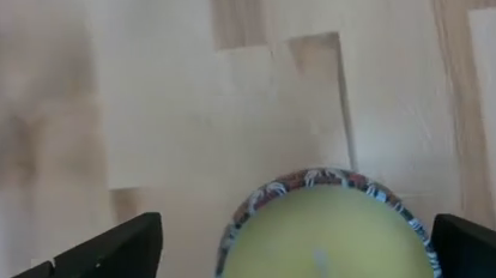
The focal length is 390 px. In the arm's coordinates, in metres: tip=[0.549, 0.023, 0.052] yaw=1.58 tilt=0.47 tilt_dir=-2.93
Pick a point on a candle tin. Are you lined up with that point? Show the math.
Candle tin: pixel (328, 269)
Going straight down, the gripper lands at: (300, 229)
Error right in the picture ≈ 0.008 m
Error up in the picture ≈ -0.010 m
Picture right, in the arm's axes = (cos(yaw), sin(yaw)) = (cos(1.58), sin(1.58)) = (-0.009, 1.000)
Picture up, in the arm's axes = (-sin(yaw), cos(yaw)) = (-1.000, -0.009)
Move = error right * picture right + error up * picture up = 0.008 * (-0.009, 1.000) + (-0.010) * (-1.000, -0.009) = (0.010, 0.008) m
Target = tip + move = (0.549, 0.023) + (0.010, 0.008) = (0.559, 0.031) m
Length of the move = sqrt(0.010^2 + 0.008^2) = 0.013 m
Lined up (within 0.02 m)? 0.013 < 0.02, so yes
